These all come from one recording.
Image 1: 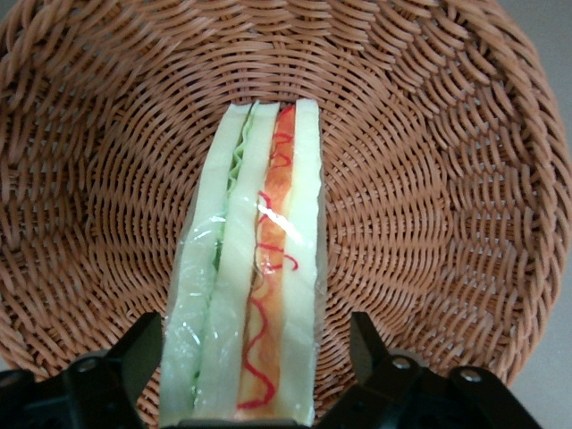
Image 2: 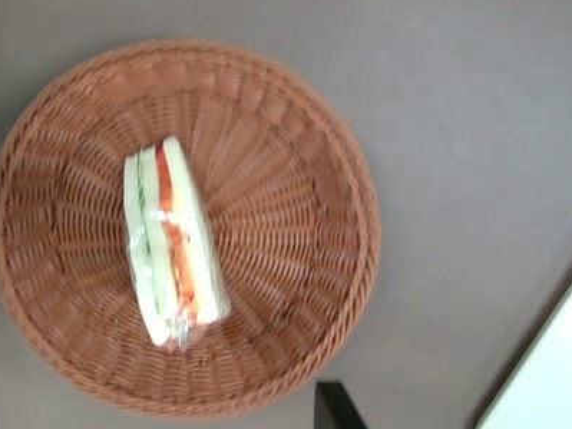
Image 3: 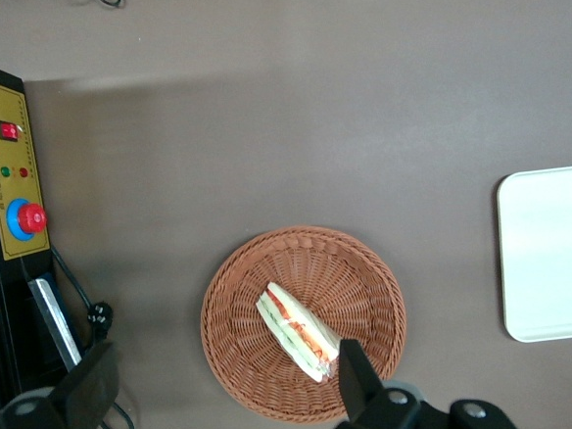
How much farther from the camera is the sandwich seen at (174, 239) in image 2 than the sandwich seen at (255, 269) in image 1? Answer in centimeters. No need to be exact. 25
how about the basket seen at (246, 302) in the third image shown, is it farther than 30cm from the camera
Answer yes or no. yes
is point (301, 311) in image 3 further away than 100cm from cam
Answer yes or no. no
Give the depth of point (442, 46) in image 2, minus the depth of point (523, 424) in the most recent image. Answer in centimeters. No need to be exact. -16
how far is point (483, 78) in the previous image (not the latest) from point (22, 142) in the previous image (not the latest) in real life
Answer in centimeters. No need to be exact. 36
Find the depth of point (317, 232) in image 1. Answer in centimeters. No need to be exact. 13
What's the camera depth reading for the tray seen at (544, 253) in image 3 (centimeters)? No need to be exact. 59
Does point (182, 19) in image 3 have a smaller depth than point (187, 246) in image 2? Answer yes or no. no
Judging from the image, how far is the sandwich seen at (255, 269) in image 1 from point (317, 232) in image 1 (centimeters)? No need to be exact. 3
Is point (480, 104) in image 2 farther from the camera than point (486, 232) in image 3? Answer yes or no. no
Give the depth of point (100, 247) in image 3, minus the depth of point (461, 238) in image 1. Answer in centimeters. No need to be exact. 38
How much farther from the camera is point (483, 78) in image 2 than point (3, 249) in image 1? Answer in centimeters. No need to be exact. 28
